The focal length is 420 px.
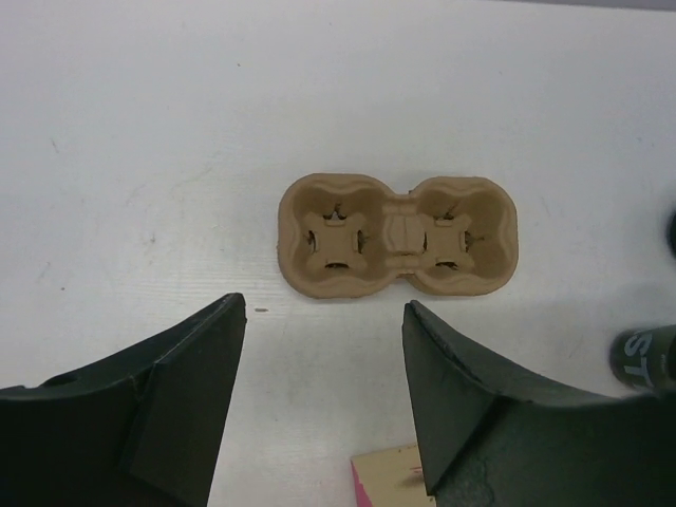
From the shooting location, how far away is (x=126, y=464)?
0.223 ft

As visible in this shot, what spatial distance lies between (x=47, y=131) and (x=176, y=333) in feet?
1.357

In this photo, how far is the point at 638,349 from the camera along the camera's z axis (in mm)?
395

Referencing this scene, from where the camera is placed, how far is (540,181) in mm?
458

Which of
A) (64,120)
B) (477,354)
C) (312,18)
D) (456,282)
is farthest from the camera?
(312,18)

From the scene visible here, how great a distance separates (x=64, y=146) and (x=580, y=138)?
552 mm

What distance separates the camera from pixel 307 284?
34.6 centimetres

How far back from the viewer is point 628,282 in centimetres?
45.3

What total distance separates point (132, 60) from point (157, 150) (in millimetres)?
101

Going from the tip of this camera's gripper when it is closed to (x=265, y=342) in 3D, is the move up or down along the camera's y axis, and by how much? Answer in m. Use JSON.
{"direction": "down", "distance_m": 0.064}

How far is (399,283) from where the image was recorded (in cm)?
42.4

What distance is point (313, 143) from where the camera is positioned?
43.4 centimetres

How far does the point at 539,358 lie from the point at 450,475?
0.398 m

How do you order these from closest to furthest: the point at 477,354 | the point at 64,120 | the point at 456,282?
the point at 477,354
the point at 456,282
the point at 64,120

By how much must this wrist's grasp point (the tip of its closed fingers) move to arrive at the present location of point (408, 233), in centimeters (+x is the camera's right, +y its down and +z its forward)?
(6.8, -3.8, 21.4)

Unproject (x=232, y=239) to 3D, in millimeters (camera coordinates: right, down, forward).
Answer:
(-102, -19, 411)

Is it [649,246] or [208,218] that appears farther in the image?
[649,246]

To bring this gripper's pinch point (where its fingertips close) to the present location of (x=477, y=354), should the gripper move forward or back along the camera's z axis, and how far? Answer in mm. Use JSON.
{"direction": "back", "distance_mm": 57}

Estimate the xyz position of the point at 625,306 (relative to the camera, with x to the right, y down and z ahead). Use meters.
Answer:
(0.317, 0.053, 0.449)

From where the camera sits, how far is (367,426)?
40.1 centimetres

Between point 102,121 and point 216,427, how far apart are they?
401mm

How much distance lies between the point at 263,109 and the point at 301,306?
20.9 cm

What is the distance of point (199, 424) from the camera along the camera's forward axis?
0.337ft

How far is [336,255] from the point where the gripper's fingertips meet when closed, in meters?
0.244

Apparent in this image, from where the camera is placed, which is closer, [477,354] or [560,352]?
[477,354]

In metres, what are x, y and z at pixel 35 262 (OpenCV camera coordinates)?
(-0.283, 0.004, 0.387)

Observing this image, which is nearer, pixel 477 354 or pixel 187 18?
pixel 477 354
